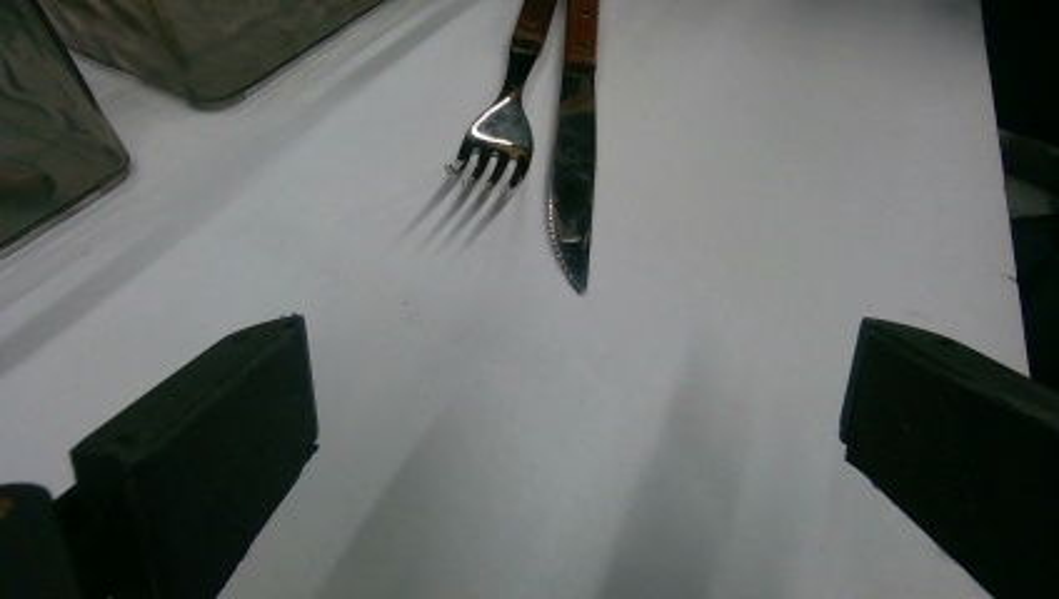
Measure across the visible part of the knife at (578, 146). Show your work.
Real size ≈ 1.4 cm
Opposite edges: (556, 145), (596, 147)
Size in pixels = √((596 - 556)² + (147 - 145)²) = 40 px
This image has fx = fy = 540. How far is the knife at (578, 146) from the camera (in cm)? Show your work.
Depth = focal length · real size / size in pixels = 540 · 1.4 / 40 = 18.9 cm
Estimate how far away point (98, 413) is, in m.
0.118
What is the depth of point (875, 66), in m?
0.249
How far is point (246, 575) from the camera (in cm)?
10.2
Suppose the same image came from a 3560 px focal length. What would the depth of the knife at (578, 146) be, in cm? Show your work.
Depth = focal length · real size / size in pixels = 3560 · 1.4 / 40 = 124.6 cm
